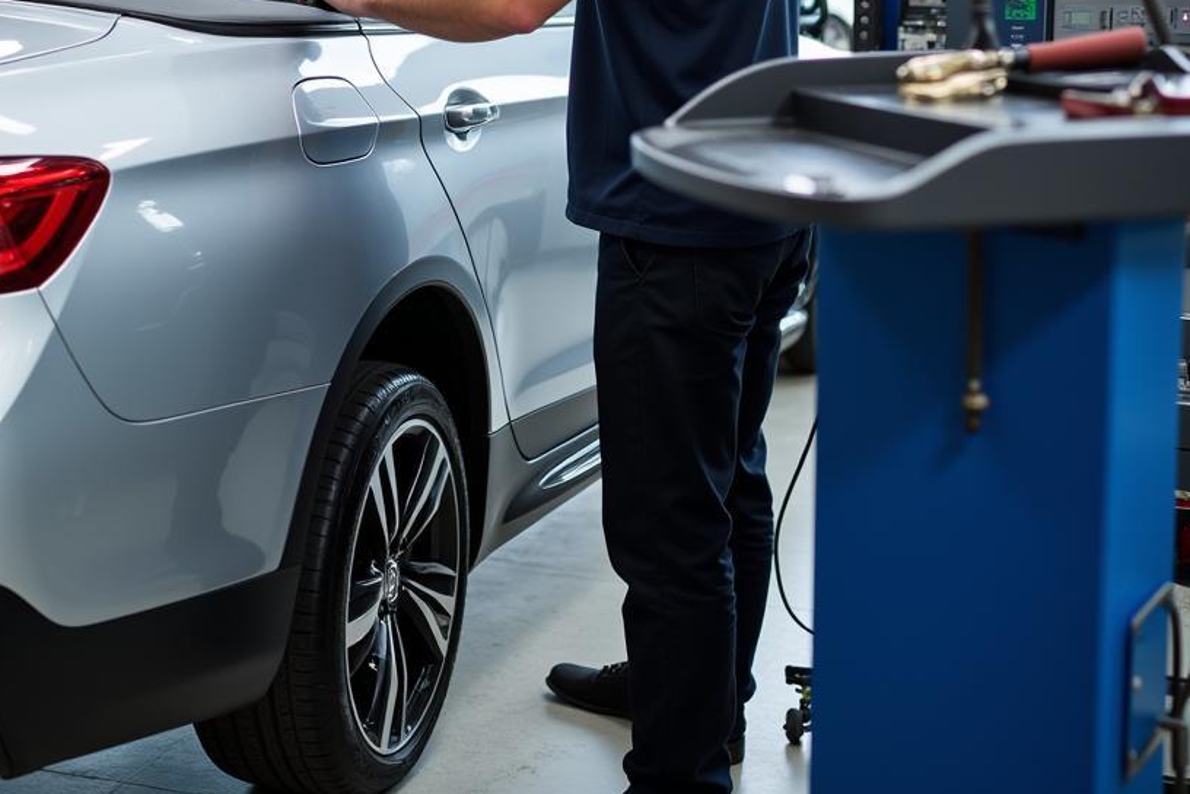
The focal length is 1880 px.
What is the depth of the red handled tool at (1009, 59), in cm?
181.8
